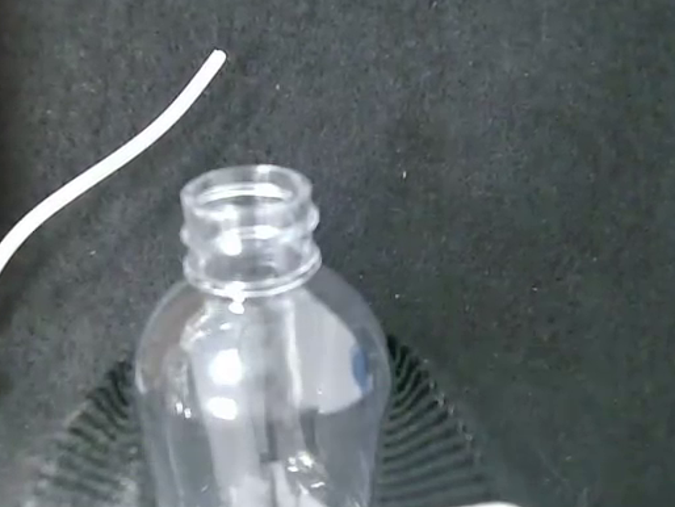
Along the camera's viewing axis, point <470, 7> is 0.155 meters out.
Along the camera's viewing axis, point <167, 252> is 0.148 meters out.
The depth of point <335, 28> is 0.151 meters.
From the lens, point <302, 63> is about 0.150 meters away.
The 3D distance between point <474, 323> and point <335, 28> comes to 0.083 meters.
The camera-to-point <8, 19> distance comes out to 0.142 meters.
